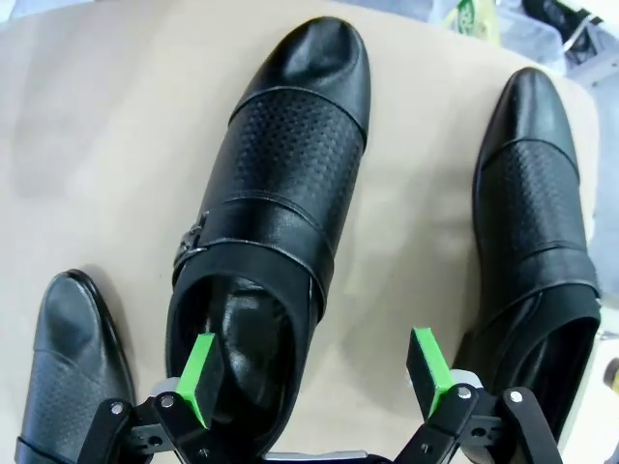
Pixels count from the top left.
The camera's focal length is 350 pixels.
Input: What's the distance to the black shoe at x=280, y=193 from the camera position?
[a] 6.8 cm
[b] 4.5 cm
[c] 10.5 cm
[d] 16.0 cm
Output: [d] 16.0 cm
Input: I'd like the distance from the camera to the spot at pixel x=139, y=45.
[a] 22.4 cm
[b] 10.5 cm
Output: [a] 22.4 cm
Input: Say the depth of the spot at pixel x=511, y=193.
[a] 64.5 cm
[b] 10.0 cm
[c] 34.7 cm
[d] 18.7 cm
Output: [d] 18.7 cm
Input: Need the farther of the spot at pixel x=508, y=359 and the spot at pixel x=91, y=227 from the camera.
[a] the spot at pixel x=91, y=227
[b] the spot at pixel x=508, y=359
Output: [a] the spot at pixel x=91, y=227
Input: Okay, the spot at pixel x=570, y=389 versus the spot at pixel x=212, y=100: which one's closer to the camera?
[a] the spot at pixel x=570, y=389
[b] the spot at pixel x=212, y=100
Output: [a] the spot at pixel x=570, y=389
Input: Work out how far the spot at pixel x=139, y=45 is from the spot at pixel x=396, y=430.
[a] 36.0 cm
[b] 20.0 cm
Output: [a] 36.0 cm
